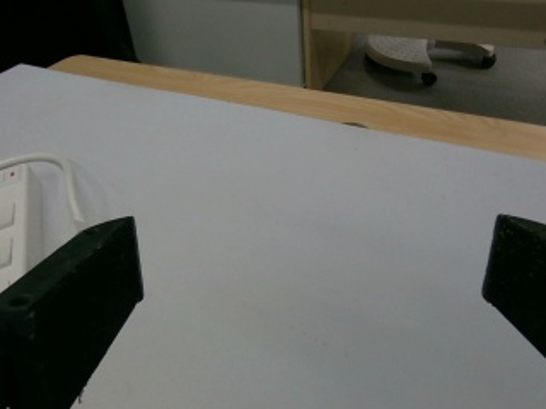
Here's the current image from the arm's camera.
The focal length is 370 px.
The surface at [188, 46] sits 1585 millimeters from the camera.
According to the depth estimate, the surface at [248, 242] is 290 millimeters from the camera.
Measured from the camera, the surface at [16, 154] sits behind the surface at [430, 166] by 70 millimeters.
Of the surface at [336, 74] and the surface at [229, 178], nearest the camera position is the surface at [229, 178].
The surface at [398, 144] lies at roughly 366 millimeters from the camera.
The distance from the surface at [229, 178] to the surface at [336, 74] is 1585 millimeters.
